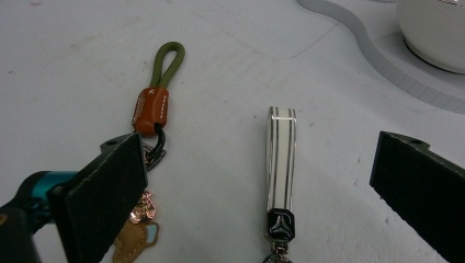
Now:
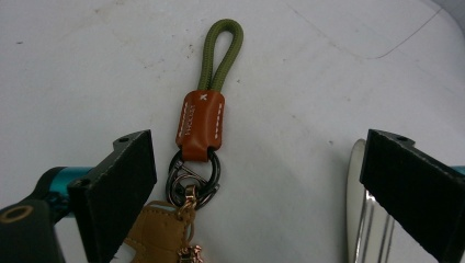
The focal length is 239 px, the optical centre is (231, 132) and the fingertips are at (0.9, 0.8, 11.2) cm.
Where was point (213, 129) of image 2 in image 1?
[159, 112]
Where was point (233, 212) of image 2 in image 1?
[177, 169]
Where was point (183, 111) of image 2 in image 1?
[137, 103]
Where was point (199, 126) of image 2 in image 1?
[148, 111]
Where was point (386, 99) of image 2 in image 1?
[298, 84]
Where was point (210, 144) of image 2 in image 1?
[155, 121]
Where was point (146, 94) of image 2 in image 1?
[110, 98]
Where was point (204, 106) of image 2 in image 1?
[152, 97]
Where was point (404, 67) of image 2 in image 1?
[311, 62]
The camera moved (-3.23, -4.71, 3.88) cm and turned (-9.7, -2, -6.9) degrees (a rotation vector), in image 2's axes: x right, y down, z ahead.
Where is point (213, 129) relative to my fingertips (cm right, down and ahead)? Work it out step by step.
Match in image 1: (159, 112)
Lens distortion: small
With the camera's turn undone = (159, 112) rotated by (9.7, 2, 6.9) degrees = (171, 62)
Parallax in y = 62 - 129 = -67 px
Pixels from centre = 62 - 132 = -70 px
Depth = (focal length · move down - pixels from centre · move ahead) / parallax = (239 · (-4.71) - (-70) · 3.88) / (-67) = (-1125.69 - (-271.6)) / (-67) = -854.09 / (-67) = 12.7 cm
Right of the camera = (x - centre x) · depth / focal length = (213 - 231) · 12.7 / 239 = -1.0 cm
Down from the camera = (y - centre y) · depth / focal length = (129 - 132) · 12.7 / 239 = -0.2 cm
Offset = (right, down, depth) - fingertips = (-1.0, -0.2, 12.7) - (0.9, 0.8, 11.2) = (-1.9, -1.0, 1.5) cm
Between the fingers? no
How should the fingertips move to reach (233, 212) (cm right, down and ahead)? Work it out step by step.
Match in image 1: (177, 169)
Lens distortion: small
With the camera's turn undone = (177, 169) rotated by (9.7, 2, 6.9) degrees = (185, 122)
Parallax in y = 122 - 212 = -90 px
Pixels from centre = 122 - 132 = -10 px
Depth = (focal length · move down - pixels from centre · move ahead) / parallax = (239 · (-4.71) - (-10) · 3.88) / (-90) = (-1125.69 - (-38.8)) / (-90) = -1086.89 / (-90) = 12.1 cm
Right of the camera = (x - centre x) · depth / focal length = (233 - 231) · 12.1 / 239 = 0.1 cm
Down from the camera = (y - centre y) · depth / focal length = (212 - 132) · 12.1 / 239 = 4.1 cm
Offset = (right, down, depth) - fingertips = (0.1, 4.1, 12.1) - (0.9, 0.8, 11.2) = (-0.8, 3.3, 0.9) cm
Between the fingers? no
